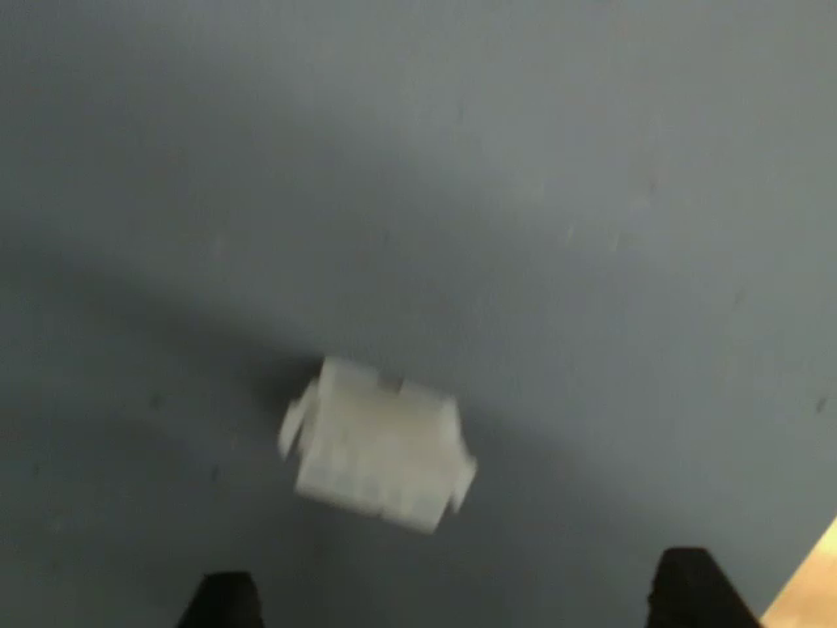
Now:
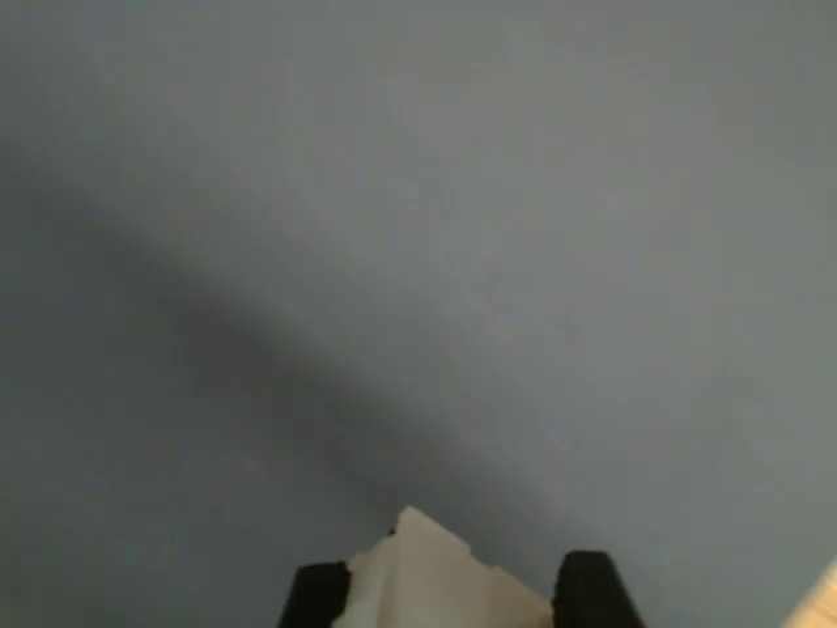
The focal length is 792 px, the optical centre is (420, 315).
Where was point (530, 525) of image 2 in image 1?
[578, 39]
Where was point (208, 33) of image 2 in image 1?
out of view
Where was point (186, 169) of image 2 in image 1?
out of view
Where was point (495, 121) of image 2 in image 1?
out of view
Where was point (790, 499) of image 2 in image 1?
out of view
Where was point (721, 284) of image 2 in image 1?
out of view
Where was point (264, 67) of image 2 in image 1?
out of view
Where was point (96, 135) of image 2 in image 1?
out of view
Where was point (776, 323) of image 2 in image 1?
out of view
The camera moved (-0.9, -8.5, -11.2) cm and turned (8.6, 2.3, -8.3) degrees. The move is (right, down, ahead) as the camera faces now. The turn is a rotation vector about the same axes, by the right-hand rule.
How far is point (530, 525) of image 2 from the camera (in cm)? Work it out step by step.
Match in image 1: (578, 39)
Lens distortion: small
Without the rotation = (578, 39) rotated by (-8.6, -2.3, 8.3) degrees = (568, 190)
Parallax in y = 190 - 525 = -335 px
Pixels from centre = 190 - 315 = -125 px
Depth = (focal length · move down - pixels from centre · move ahead) / parallax = (792 · (-8.5) - (-125) · (-11.2)) / (-335) = (-6732 - 1400) / (-335) = -8132 / (-335) = 24.3 cm
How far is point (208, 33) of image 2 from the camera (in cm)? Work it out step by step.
Match in image 1: out of view, so can't triangulate
Depth by eye ≈ 21.4 cm
